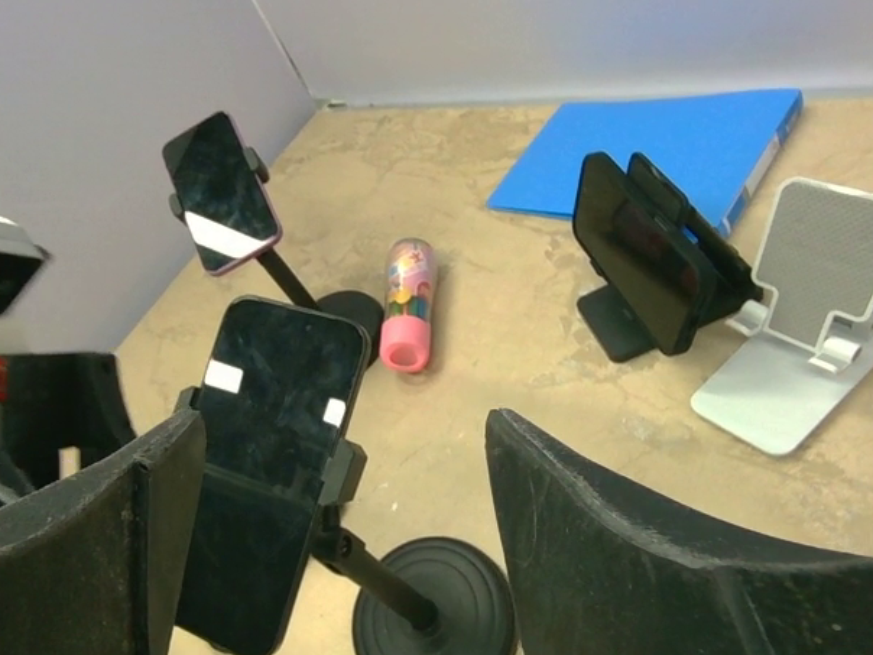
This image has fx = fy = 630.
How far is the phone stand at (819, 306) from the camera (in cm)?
34.9
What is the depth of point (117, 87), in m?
0.753
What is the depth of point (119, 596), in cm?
9.5
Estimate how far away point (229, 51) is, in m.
0.847
